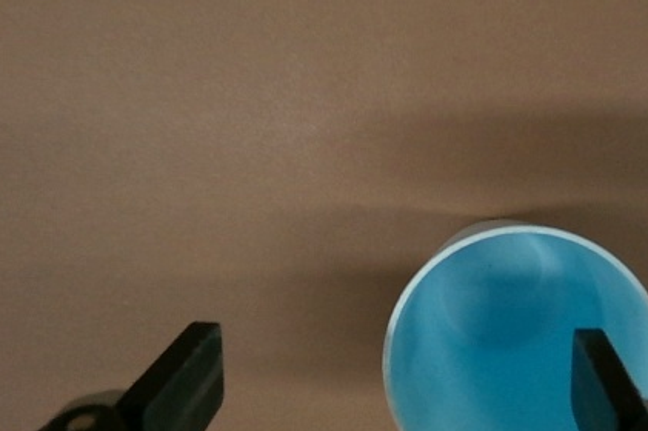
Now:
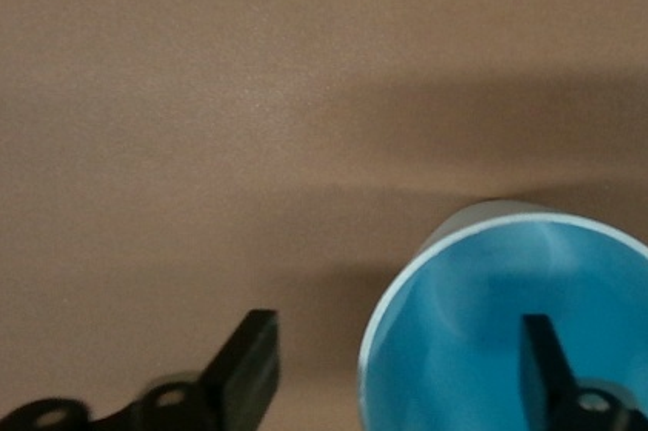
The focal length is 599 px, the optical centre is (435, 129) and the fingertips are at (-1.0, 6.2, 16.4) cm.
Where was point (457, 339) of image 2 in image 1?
[460, 337]
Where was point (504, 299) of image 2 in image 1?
[501, 303]
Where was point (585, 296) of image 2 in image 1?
[570, 302]
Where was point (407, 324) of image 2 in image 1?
[417, 321]
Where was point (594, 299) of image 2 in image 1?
[577, 304]
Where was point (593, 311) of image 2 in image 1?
[576, 314]
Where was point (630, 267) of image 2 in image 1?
[606, 276]
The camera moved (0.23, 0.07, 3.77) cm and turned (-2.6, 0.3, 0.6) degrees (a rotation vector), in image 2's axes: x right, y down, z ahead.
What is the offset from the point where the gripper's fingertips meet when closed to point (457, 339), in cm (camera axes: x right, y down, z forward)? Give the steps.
Same point in image 1: (460, 337)
Lens distortion: small
With the camera's turn undone = (460, 337) rotated by (2.6, -0.3, -0.6) degrees = (459, 307)
Shift in y = 307 - 339 = -32 px
Pixels from centre = 307 - 129 = 178 px
Depth = (focal length * move down - pixels from centre * move ahead) / shift = (599 * 0.07 - 178 * 3.77) / (-32) = (41.93 - 671.06) / (-32) = -629.13 / (-32) = 19.7 cm
Right of the camera = (x - centre x) * depth / focal length = (457 - 435) * 19.7 / 599 = 0.7 cm
Down from the camera = (y - centre y) * depth / focal length = (339 - 129) * 19.7 / 599 = 6.9 cm
Offset = (right, down, depth) - fingertips = (0.7, 6.9, 19.7) - (-1.0, 6.2, 16.4) = (1.7, 0.7, 3.3) cm
Would closing now pinch that exact spot? no
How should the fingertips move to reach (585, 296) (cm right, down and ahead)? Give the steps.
Same point in image 1: (570, 302)
Lens distortion: small
With the camera's turn undone = (570, 302) rotated by (2.6, -0.3, -0.6) degrees = (567, 271)
Shift in y = 271 - 296 = -25 px
Pixels from centre = 271 - 129 = 142 px
Depth = (focal length * move down - pixels from centre * move ahead) / shift = (599 * 0.07 - 142 * 3.77) / (-25) = (41.93 - 535.34) / (-25) = -493.41 / (-25) = 19.7 cm
Right of the camera = (x - centre x) * depth / focal length = (585 - 435) * 19.7 / 599 = 4.9 cm
Down from the camera = (y - centre y) * depth / focal length = (296 - 129) * 19.7 / 599 = 5.5 cm
Offset = (right, down, depth) - fingertips = (4.9, 5.5, 19.7) - (-1.0, 6.2, 16.4) = (5.9, -0.7, 3.3) cm
Would closing now pinch that exact spot? no
